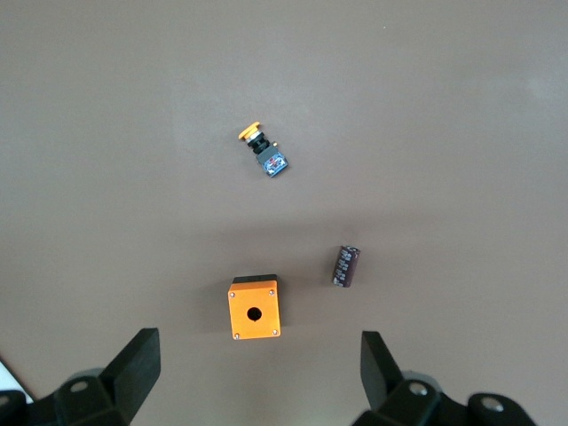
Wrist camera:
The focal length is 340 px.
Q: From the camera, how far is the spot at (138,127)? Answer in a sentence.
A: The camera sees the spot at (138,127) at a depth of 52.3 centimeters.
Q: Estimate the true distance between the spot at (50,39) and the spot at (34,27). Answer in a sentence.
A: The distance of the spot at (50,39) from the spot at (34,27) is about 2.6 centimeters.
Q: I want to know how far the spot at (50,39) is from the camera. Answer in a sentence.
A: The distance from the camera to the spot at (50,39) comes out to 50.1 centimeters.
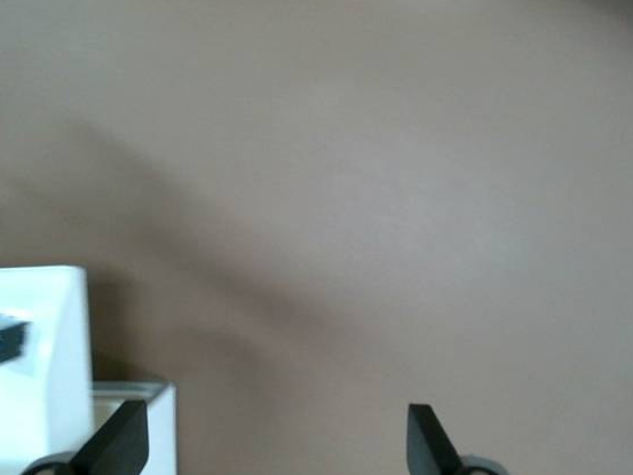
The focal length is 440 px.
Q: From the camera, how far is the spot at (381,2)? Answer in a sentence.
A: The camera sees the spot at (381,2) at a depth of 46.6 centimeters.
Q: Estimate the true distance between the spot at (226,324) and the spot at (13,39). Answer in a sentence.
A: The distance of the spot at (226,324) from the spot at (13,39) is about 39.5 centimeters.
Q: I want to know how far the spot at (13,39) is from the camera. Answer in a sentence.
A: The distance from the camera to the spot at (13,39) comes out to 49.1 centimeters.
